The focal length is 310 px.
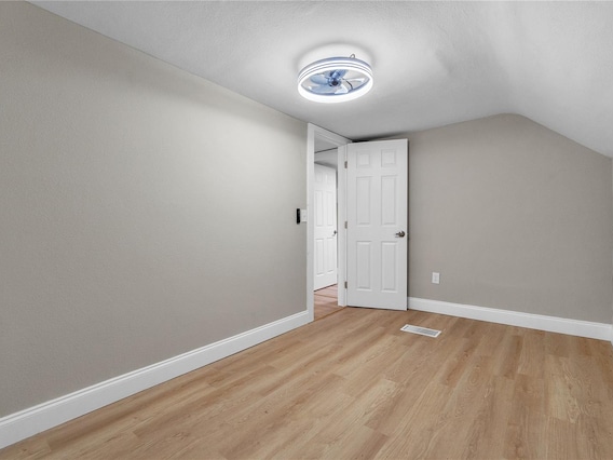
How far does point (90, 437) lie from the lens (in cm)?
159

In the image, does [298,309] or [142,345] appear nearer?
[142,345]

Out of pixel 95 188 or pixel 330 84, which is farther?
pixel 330 84

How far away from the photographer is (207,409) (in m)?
1.83

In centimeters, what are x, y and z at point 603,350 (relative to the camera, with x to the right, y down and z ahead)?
(253, 103, 260)

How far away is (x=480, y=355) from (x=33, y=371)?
119 inches

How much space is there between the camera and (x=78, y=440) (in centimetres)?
158

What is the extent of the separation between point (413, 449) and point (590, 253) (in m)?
2.75

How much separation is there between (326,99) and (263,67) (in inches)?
20.9

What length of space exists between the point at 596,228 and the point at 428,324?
1806 mm

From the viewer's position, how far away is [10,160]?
61.7 inches

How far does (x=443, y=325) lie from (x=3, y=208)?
363 cm

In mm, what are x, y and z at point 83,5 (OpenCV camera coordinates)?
(-1178, -1184, 1635)

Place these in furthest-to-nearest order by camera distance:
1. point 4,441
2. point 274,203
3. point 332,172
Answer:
1. point 332,172
2. point 274,203
3. point 4,441

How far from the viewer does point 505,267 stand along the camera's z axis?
3.33 m

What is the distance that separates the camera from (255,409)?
1.82 metres

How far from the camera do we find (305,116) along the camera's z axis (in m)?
3.24

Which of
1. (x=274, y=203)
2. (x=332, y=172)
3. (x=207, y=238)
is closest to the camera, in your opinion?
(x=207, y=238)

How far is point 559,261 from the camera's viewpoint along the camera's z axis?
3052mm

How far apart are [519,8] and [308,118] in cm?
213

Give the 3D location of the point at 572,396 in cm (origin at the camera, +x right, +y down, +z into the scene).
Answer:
(165, 104, 190)

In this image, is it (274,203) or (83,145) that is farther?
(274,203)

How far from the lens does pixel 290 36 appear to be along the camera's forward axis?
6.17 ft
